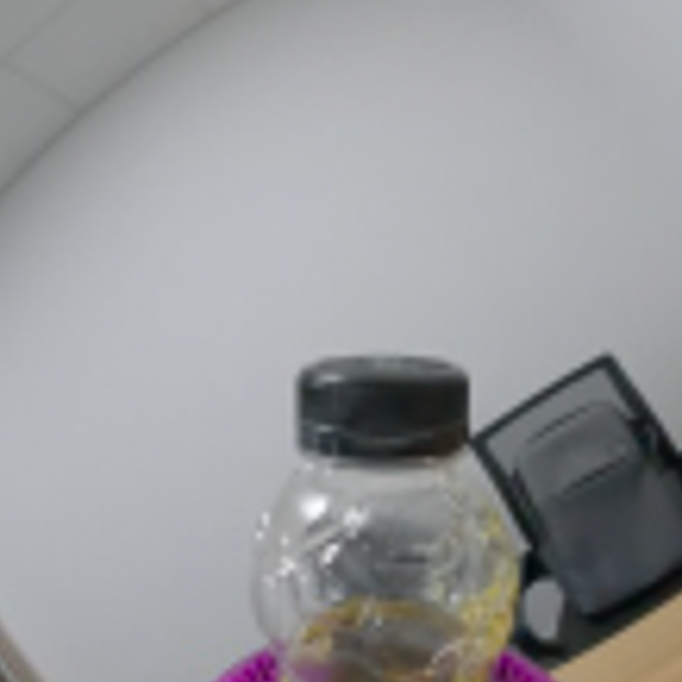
* **the pale wall @ (215, 209) depth from viewpoint (m):** 1.74
* **closer to viewer the spot at (59, 128) vs the spot at (491, 203):** spot at (491, 203)
* **depth diff the spot at (541, 90) - the spot at (616, 9) (m):** 0.40
* **Euclidean distance the spot at (541, 90) to the pale wall @ (215, 209) (m):** 1.13
